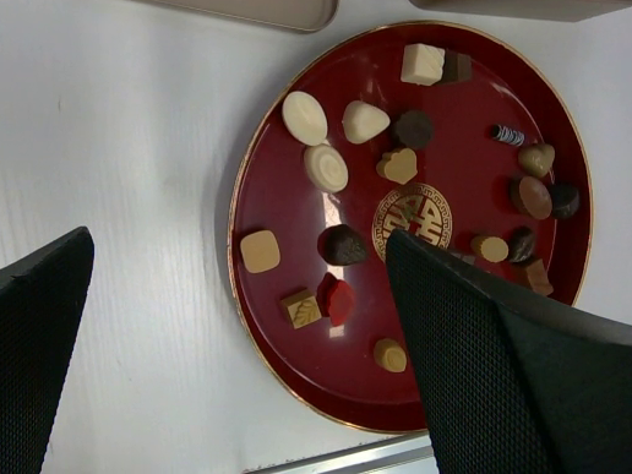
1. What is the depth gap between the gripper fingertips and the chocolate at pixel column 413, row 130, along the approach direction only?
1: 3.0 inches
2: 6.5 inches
2
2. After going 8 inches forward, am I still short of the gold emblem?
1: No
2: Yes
1
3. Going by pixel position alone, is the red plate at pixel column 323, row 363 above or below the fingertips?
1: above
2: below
2
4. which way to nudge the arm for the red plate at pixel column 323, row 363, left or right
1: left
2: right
2
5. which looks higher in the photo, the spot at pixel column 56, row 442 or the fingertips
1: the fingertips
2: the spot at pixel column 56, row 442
1
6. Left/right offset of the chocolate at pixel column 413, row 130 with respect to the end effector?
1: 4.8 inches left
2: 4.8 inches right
2
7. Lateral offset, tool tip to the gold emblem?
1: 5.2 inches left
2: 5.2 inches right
2
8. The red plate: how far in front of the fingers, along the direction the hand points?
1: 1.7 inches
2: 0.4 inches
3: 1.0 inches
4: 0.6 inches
1
